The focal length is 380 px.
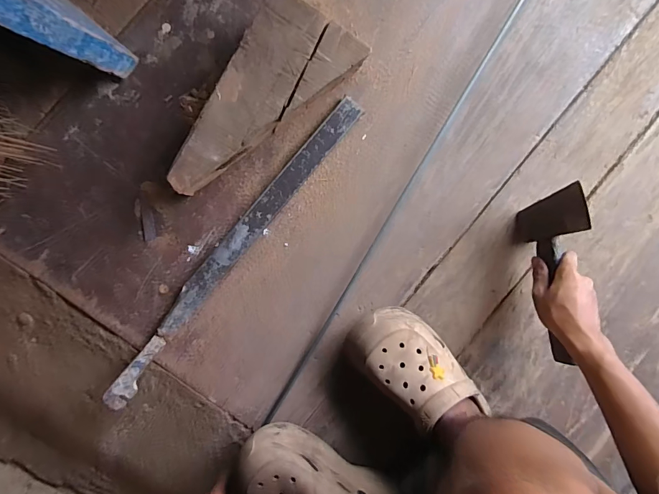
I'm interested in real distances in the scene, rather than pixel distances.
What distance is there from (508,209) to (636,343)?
1.096ft

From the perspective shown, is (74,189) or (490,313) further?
(490,313)

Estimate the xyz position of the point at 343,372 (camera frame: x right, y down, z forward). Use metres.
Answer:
(0.022, 0.195, 0.577)

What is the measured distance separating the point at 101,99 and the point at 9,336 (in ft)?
1.23

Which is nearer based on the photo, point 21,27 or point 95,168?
point 21,27

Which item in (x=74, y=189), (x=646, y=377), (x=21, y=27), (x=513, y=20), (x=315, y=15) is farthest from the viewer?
(x=646, y=377)

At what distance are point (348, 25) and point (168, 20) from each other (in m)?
0.24

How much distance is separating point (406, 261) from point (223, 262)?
0.27 meters

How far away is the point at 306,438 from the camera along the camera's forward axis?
555mm

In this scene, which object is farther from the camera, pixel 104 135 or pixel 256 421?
pixel 256 421

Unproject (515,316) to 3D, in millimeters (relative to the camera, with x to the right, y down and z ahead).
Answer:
(303, 114, 601)

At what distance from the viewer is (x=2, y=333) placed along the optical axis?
1.860ft

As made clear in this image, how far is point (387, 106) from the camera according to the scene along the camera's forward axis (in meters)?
0.55

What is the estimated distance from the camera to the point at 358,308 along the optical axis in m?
0.57

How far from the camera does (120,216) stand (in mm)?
518

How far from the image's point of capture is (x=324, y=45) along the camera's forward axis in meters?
0.46

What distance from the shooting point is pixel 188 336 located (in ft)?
1.78

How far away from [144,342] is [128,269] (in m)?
0.11

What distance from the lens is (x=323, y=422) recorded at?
0.58m

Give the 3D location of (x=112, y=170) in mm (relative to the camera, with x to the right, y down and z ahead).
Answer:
(-289, -103, 511)

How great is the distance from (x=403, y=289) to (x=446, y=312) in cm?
8.1

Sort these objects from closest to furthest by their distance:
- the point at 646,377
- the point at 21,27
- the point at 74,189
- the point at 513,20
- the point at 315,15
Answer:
1. the point at 21,27
2. the point at 315,15
3. the point at 74,189
4. the point at 513,20
5. the point at 646,377

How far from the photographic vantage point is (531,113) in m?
0.58
